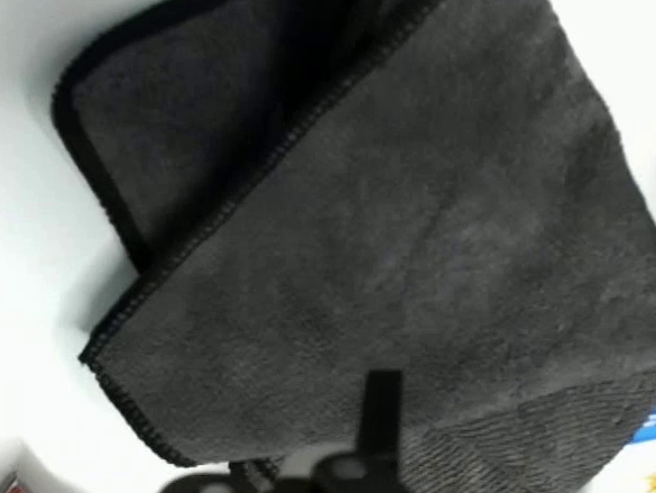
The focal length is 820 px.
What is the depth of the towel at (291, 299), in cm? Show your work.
True span ≈ 16.6 cm
Opposite edges: (103, 389), (620, 142)
Apparent span = √((620 − 103)² + (389 − 142)²) = 573 px
Distance = focal length × true span ÷ apparent span = 820 × 16.6 ÷ 573 = 23.8 cm
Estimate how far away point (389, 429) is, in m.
0.137
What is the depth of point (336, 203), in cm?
22.2
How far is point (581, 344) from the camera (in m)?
0.241
